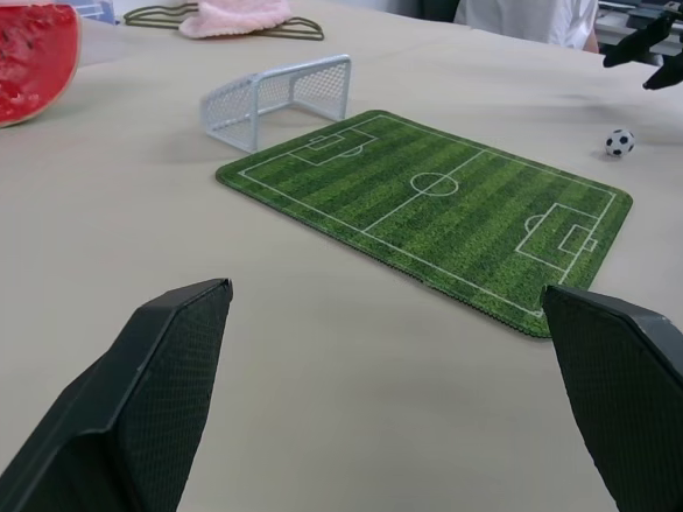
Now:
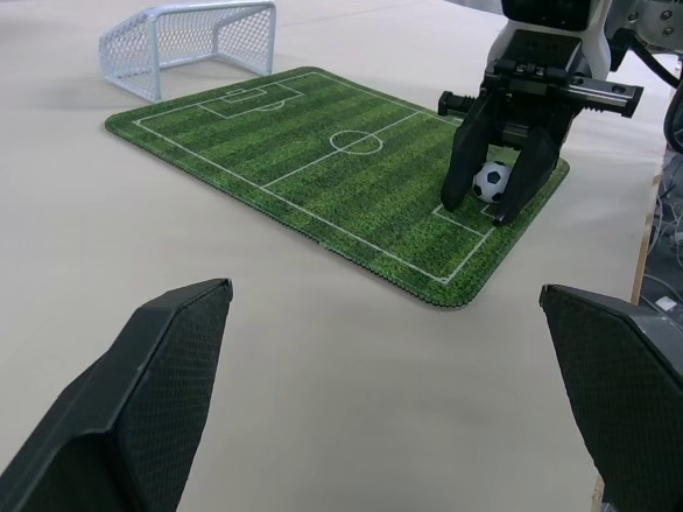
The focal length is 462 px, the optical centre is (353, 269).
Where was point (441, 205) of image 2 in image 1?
[521, 243]
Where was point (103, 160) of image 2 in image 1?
[221, 210]
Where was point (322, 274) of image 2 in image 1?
[430, 311]
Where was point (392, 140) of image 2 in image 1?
[465, 180]
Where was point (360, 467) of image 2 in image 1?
[496, 479]
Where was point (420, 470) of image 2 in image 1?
[546, 482]
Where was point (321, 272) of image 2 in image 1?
[429, 309]
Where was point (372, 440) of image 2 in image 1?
[502, 456]
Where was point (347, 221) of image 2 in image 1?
[443, 260]
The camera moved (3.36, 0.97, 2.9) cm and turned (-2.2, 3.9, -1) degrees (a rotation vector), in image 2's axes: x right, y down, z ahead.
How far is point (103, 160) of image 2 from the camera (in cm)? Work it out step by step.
In image 1: (221, 210)
Lens distortion: small
With the camera's turn undone = (221, 210) rotated by (2.2, -3.9, 1) degrees = (187, 188)
Disparity in x = 187 - 103 = 84 px
Pixels from centre = 187 - 353 = -166 px
Depth = (focal length * move right - pixels from centre * move ahead) / disparity = (462 * 3.36 - (-166) * 2.9) / 84 = (1552.32 - (-481.4)) / 84 = 2033.72 / 84 = 24.2 cm
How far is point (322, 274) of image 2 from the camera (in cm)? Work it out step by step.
In image 1: (430, 311)
Lens distortion: small
With the camera's turn undone = (430, 311) rotated by (2.2, -3.9, 1) degrees = (397, 294)
Disparity in x = 397 - 322 = 75 px
Pixels from centre = 397 - 353 = 44 px
Depth = (focal length * move right - pixels from centre * move ahead) / disparity = (462 * 3.36 - 44 * 2.9) / 75 = (1552.32 - 127.6) / 75 = 1424.72 / 75 = 19.0 cm
